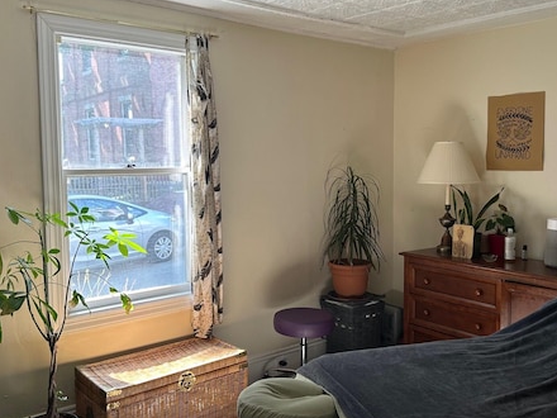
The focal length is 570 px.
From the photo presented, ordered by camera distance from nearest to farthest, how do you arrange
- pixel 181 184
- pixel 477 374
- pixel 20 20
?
1. pixel 477 374
2. pixel 20 20
3. pixel 181 184

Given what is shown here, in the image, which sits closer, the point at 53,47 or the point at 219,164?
the point at 53,47

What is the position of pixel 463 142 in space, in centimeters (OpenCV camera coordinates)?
(133, -48, 400)

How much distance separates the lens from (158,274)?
3404mm

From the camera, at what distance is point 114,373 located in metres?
2.97

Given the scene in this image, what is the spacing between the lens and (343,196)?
4.24 meters

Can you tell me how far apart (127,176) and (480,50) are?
8.19 ft

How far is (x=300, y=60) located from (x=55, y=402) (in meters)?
2.58

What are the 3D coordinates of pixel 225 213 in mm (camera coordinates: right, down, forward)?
(-331, 27, 3614)

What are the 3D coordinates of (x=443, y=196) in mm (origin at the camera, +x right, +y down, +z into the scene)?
(1216, -89, 4131)

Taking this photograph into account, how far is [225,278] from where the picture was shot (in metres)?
3.66

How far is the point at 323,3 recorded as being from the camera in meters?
3.24

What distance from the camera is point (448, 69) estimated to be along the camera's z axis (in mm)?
4055

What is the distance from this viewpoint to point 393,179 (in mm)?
4532

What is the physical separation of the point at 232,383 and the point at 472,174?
79.1 inches

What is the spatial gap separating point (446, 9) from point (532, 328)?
1.96 m

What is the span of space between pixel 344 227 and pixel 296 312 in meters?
0.78

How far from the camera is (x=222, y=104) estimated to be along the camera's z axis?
356 cm

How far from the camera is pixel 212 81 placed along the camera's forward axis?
345cm

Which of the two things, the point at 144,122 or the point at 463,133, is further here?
the point at 463,133

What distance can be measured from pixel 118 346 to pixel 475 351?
1949 mm

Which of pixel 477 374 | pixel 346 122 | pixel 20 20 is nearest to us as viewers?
pixel 477 374

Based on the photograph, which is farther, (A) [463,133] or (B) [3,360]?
(A) [463,133]
